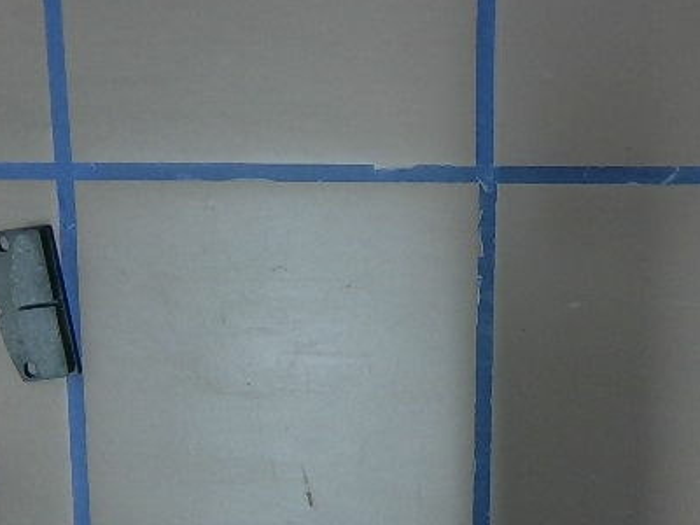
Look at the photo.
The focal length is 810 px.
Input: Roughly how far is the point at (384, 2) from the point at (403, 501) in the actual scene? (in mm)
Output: roughly 287 mm
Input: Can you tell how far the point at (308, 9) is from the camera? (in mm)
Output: roughly 448 mm
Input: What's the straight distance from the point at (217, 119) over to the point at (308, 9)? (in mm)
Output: roughly 79 mm
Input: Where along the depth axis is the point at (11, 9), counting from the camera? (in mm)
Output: roughly 468 mm
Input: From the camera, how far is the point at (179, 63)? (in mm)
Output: roughly 461 mm
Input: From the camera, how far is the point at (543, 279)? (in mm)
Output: roughly 453 mm
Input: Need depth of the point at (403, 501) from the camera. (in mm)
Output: roughly 482 mm
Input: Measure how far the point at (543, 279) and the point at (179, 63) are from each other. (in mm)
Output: roughly 236 mm
